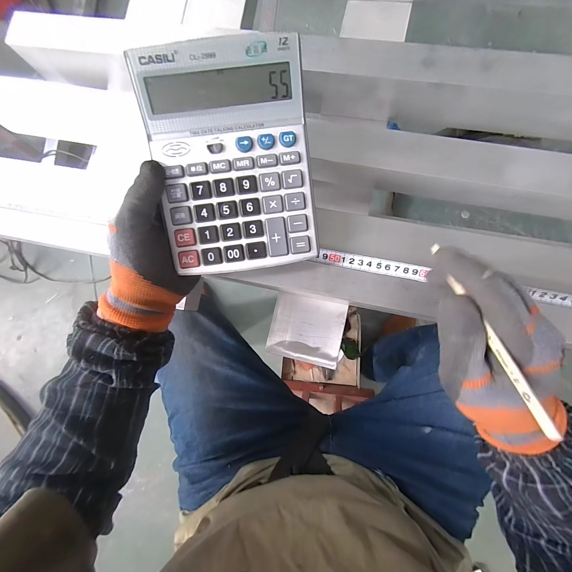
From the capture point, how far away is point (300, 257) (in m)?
0.261

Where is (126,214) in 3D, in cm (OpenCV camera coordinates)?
(-13.4, -6.0, 22.0)

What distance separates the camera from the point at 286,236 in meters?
0.257

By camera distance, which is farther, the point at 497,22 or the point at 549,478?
the point at 497,22

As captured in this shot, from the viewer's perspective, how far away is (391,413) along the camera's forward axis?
1.429ft

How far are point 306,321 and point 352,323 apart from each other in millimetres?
508

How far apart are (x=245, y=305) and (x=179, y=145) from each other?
751 millimetres

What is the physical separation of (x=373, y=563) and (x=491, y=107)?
528mm

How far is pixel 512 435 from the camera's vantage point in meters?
0.209

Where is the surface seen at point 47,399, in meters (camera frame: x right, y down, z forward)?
(-0.222, 0.105, 0.244)

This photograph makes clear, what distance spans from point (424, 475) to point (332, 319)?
10.39 inches

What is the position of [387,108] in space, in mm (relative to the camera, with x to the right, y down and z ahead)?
(141, -245, 362)

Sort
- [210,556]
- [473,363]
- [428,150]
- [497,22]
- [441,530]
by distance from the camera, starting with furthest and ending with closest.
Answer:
[497,22] > [441,530] > [428,150] > [210,556] > [473,363]

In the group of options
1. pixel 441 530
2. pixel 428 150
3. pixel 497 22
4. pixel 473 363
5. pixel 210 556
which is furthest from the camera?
pixel 497 22

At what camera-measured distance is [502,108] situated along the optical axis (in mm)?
345

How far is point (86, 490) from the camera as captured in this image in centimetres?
24.4

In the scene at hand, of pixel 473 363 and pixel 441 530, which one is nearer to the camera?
pixel 473 363

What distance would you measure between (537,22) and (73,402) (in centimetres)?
166.7

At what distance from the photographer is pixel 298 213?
0.255 meters

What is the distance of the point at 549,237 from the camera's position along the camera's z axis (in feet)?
2.983

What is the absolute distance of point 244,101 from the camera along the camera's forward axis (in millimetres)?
239

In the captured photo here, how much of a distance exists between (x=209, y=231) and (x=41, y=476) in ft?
0.863

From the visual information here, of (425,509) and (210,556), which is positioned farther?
(425,509)
